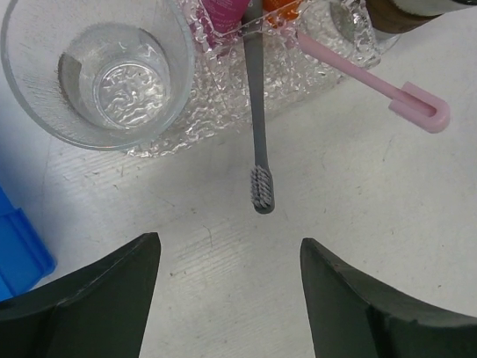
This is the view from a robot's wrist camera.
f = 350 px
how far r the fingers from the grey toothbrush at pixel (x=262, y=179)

About 3.5 centimetres straight-line.

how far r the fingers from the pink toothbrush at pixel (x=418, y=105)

About 11.8 centimetres straight-line.

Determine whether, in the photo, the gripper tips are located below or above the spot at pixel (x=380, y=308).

In the photo, the gripper tips are above the spot at pixel (x=380, y=308).

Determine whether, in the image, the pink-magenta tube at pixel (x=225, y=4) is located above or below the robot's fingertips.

In the image, the pink-magenta tube at pixel (x=225, y=4) is above the robot's fingertips.

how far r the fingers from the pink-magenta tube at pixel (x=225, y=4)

About 12.2 centimetres straight-line.

